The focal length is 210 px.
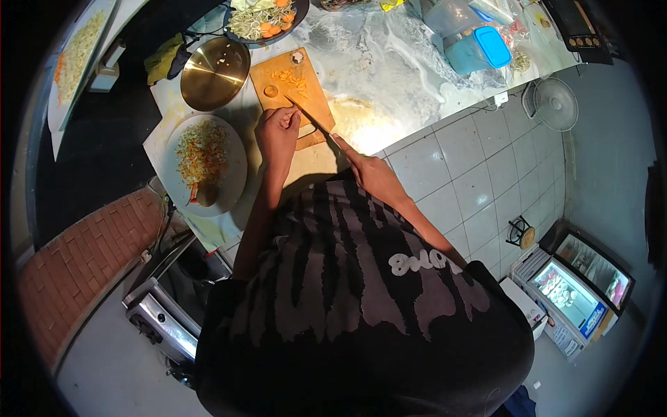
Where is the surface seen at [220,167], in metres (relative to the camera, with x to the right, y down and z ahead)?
(-0.276, -0.114, 0.445)

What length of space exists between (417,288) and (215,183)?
479 millimetres

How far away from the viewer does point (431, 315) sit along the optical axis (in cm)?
17.1

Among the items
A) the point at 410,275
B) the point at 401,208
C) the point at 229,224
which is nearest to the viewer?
the point at 410,275

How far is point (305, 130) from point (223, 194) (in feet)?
0.824

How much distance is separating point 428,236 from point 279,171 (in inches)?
12.00

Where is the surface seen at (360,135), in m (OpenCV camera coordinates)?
(0.056, -0.182, 0.466)

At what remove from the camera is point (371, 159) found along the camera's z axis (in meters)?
0.386

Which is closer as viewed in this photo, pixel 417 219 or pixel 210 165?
pixel 417 219

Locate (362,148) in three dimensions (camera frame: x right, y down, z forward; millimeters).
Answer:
(61, -154, 478)

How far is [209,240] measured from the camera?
0.523 metres

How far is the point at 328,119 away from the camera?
429mm

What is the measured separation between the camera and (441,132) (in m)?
1.341

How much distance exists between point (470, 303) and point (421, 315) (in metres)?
0.057

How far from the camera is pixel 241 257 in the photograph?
1.246ft

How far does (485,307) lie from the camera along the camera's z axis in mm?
165

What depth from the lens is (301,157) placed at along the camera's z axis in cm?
46.7

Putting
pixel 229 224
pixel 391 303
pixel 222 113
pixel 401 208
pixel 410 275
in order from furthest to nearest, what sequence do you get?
pixel 229 224 → pixel 222 113 → pixel 401 208 → pixel 410 275 → pixel 391 303

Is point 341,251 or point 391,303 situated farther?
point 341,251

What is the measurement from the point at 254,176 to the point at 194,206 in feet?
0.644

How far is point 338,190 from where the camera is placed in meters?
0.377

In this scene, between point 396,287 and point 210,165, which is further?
point 210,165

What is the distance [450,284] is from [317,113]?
402 mm
